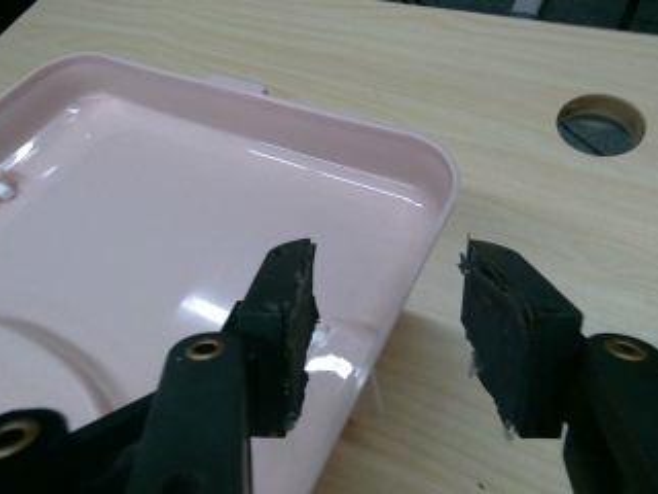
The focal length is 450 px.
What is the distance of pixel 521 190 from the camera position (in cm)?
25.6

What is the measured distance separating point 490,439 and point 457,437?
0.048ft

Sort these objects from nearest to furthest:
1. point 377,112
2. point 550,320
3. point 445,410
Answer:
point 550,320 < point 445,410 < point 377,112

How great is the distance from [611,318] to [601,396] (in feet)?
0.61

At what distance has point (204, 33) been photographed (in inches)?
15.36

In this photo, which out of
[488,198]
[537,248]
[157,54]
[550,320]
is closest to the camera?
[550,320]

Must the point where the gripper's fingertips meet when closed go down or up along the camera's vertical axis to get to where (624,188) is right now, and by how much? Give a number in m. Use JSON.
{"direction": "up", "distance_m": 0.039}

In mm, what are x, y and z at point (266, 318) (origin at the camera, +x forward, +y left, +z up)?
(73, 10, -12)

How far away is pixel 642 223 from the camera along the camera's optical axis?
0.758 ft

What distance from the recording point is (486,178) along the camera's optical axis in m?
0.27

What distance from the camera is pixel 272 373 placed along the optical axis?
0.07 m

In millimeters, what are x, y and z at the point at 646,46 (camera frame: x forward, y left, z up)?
(285, -212, 134)

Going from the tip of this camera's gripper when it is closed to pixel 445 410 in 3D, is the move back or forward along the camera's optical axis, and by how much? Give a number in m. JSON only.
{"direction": "forward", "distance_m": 0.099}

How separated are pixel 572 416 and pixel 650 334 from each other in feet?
0.59

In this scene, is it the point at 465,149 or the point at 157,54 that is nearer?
the point at 465,149

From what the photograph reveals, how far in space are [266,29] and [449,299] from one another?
0.28m

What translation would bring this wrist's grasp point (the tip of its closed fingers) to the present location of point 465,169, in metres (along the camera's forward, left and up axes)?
(0.159, -0.070, 0.054)

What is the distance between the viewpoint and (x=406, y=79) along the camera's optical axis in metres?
0.32

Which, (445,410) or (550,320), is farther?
(445,410)

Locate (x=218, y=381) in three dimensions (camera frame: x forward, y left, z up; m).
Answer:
(0.063, 0.015, -0.019)

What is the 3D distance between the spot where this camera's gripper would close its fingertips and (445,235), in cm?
15.1

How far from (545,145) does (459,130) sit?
0.05m

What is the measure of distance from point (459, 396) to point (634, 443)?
6.77 inches

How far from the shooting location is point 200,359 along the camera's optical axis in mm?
68

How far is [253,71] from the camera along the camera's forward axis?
1.163 feet

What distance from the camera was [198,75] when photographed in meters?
0.36

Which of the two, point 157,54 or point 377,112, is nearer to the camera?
point 377,112
